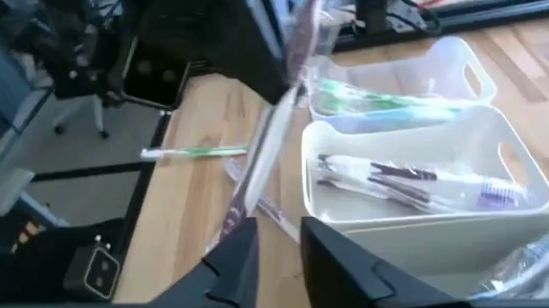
Operator question: is the toothbrush at <152, 154> on the right of the gripper? Return JSON. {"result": false}
Operator question: is the white tray at <461, 141> on the right of the gripper? Return JSON. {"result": true}
Tell me the along-axis distance from the gripper's tips to the toothbrush at <152, 154>. Give it in cm. Round it. Return JSON. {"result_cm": 40}
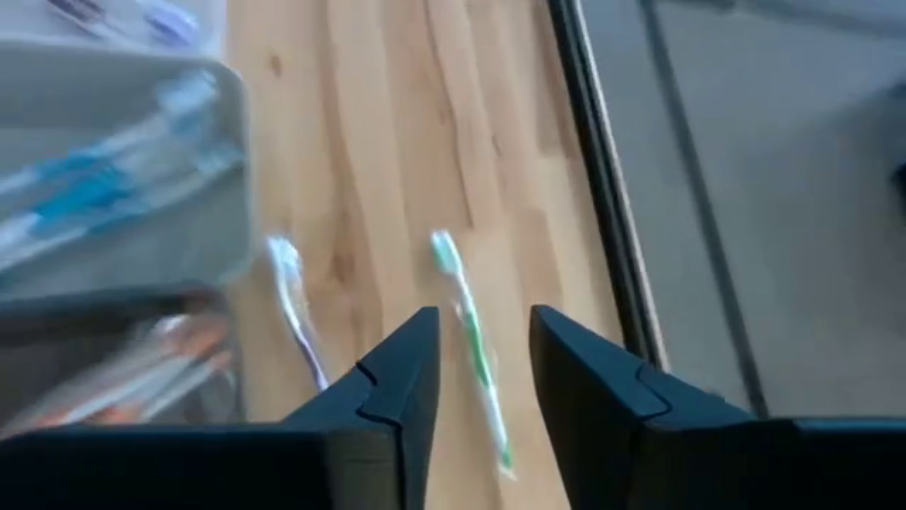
Operator question: is the green toothbrush at <448, 259> on the right of the gripper? Return JSON. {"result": false}
Tell me the along-axis distance from the gripper's tips to the green toothbrush at <448, 259>. Give it in cm. Round it. Return JSON. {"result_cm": 25}
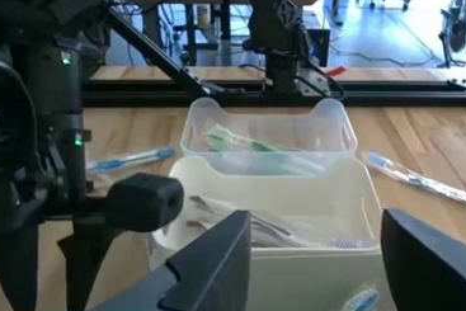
Operator question: is the white tray at <332, 199> on the right of the gripper? Return JSON. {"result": true}
Tell me the along-axis distance from the gripper's tips to the white tray at <332, 199>. Give it in cm. Round it. Return JSON. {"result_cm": 32}
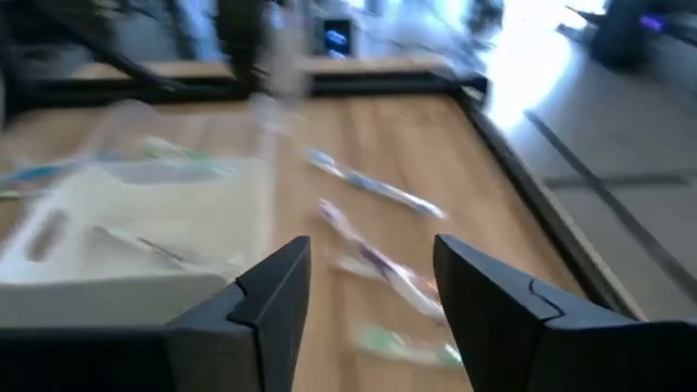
Operator question: is the toothbrush at <320, 159> on the right of the gripper? Return JSON. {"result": false}
Tell me the along-axis distance from the gripper's tips to the toothbrush at <320, 159>. Give it in cm. Round it. Return JSON. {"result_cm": 37}
